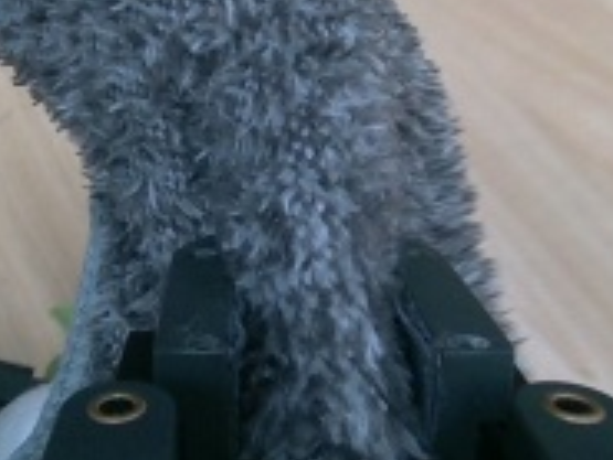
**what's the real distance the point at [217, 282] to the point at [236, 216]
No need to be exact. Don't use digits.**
One centimetre.

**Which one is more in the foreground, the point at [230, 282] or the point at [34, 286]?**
The point at [230, 282].

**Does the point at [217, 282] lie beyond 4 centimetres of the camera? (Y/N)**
Y.

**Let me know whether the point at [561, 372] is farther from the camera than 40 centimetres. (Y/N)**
N.

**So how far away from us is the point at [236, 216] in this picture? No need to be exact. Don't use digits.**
Nine centimetres.

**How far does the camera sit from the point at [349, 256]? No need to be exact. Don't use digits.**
Eight centimetres.

